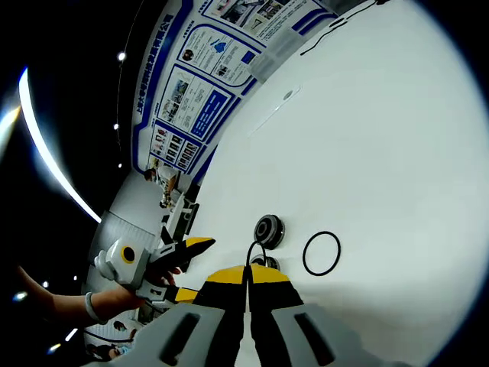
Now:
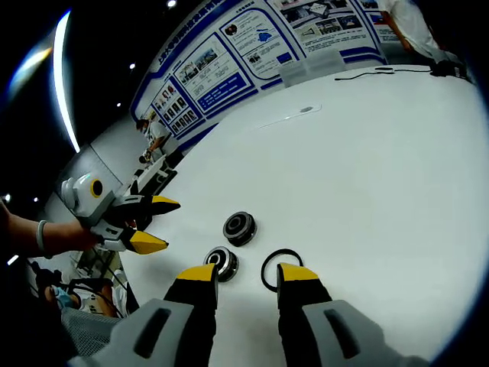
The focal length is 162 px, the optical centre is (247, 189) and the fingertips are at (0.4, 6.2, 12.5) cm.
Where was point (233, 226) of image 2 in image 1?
[261, 232]
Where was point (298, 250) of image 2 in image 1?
[332, 229]
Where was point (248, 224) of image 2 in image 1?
[274, 224]
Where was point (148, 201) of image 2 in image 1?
[182, 247]
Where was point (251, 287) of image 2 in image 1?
[297, 281]
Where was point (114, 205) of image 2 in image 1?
[152, 261]
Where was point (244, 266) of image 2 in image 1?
[285, 264]
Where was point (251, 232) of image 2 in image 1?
[280, 231]
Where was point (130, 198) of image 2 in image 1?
[164, 249]
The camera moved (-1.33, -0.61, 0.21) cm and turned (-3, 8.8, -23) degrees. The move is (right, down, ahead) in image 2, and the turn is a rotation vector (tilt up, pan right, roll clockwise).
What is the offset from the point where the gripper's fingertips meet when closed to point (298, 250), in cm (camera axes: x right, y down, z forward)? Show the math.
Same point in image 1: (332, 229)
Lens distortion: too large to triangulate
Depth ≈ 15.1 cm
Right of the camera ≈ 5.2 cm
Down from the camera ≈ 6.2 cm
From the fingertips = (right, down, depth) - fingertips = (5.2, 6.2, 15.1) - (0.4, 6.2, 12.5) = (4.8, 0.0, 2.6) cm
Would the fingertips close on that exact spot? no
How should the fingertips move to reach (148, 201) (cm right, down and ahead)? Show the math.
Same point in image 1: (182, 247)
Lens distortion: too large to triangulate
Depth ≈ 22.4 cm
Right of the camera ≈ -15.8 cm
Down from the camera ≈ 1.9 cm
From the fingertips = (right, down, depth) - fingertips = (-15.8, 1.9, 22.4) - (0.4, 6.2, 12.5) = (-16.2, -4.3, 9.9) cm
Would the fingertips close on that exact spot? no
